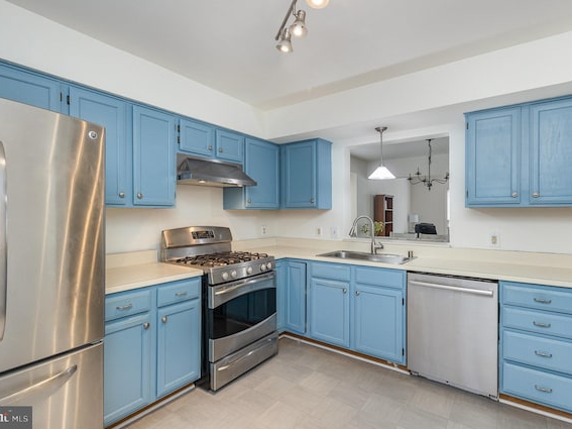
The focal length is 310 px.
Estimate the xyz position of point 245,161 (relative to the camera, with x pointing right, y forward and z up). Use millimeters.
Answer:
(-424, 3300, 561)

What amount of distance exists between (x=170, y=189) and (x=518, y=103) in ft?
9.05

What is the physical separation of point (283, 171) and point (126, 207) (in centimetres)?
190

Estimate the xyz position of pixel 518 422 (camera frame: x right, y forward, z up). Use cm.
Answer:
(149, 202, -133)

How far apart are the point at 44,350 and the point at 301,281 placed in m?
2.18

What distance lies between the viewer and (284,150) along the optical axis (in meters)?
3.71

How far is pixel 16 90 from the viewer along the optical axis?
5.78 feet

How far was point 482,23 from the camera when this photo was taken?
6.29 ft

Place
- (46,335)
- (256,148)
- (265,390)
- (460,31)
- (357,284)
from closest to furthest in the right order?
(46,335) → (460,31) → (265,390) → (357,284) → (256,148)

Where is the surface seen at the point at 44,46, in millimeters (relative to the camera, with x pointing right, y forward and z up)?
(-1454, 1893, 1010)

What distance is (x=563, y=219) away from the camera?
2439mm

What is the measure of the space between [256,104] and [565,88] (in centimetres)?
255

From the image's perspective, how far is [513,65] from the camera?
7.16 feet

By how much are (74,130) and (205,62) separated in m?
1.32

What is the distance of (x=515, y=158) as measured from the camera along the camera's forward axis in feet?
7.81

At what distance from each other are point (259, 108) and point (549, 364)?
3.28 meters

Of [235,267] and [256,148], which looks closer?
[235,267]

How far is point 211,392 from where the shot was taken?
2.36m

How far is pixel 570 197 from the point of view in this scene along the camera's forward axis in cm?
220

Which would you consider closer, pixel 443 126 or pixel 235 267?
pixel 235 267

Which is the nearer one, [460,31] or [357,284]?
[460,31]

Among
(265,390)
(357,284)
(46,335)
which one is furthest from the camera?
(357,284)

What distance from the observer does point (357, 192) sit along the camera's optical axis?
397cm
